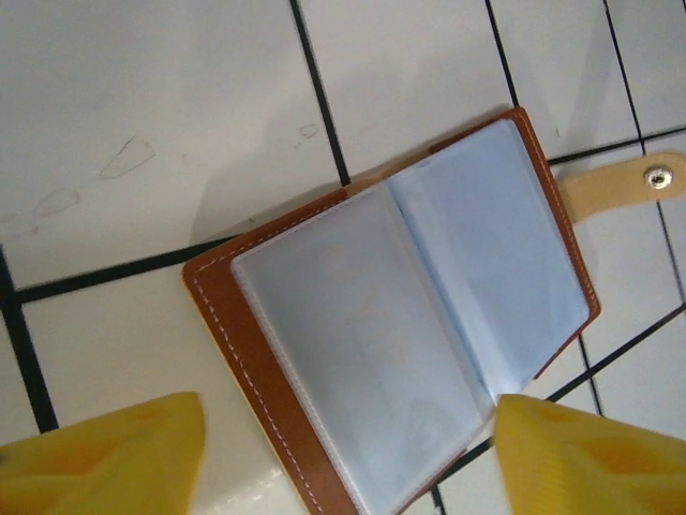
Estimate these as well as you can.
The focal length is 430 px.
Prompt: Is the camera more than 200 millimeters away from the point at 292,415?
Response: no

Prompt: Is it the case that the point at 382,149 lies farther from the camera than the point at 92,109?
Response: yes

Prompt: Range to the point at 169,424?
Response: 78 millimeters

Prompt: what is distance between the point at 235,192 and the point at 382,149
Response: 58 millimeters

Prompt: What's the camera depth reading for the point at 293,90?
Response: 141 millimeters

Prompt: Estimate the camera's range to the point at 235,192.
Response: 128 millimeters

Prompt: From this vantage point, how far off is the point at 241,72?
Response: 133 millimeters

